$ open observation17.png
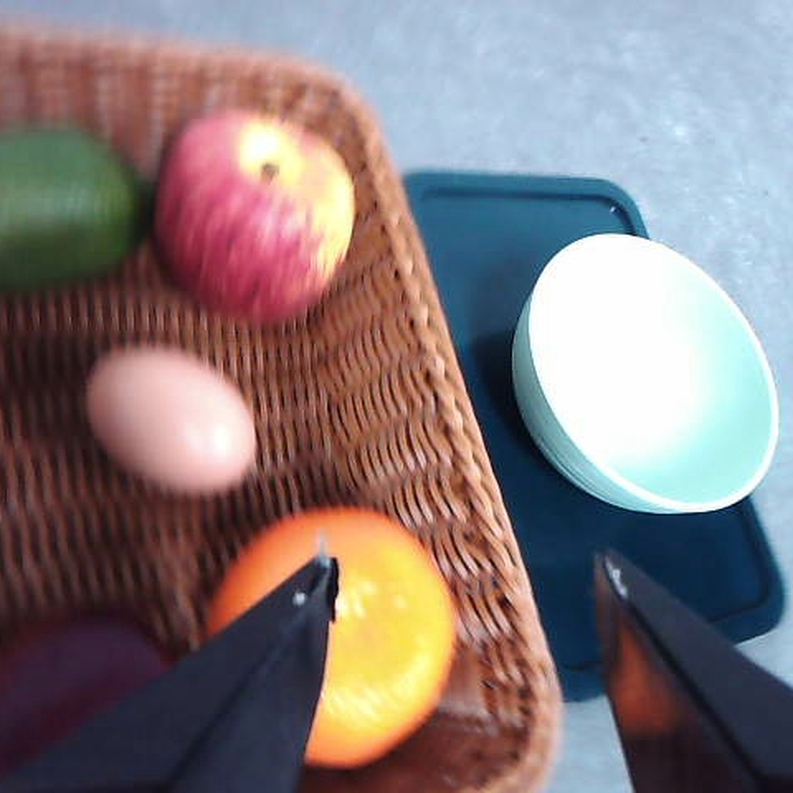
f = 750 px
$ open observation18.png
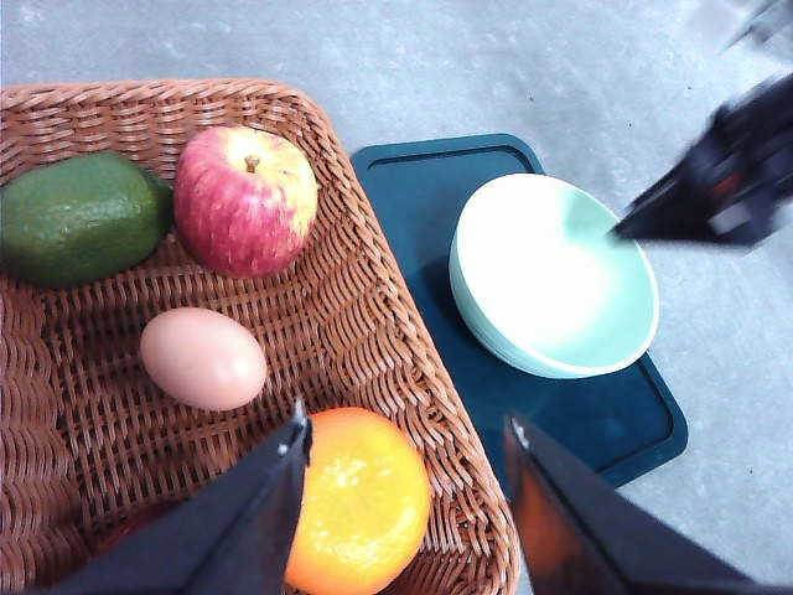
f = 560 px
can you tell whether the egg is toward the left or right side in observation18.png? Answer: Left
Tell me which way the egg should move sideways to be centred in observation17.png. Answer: Right
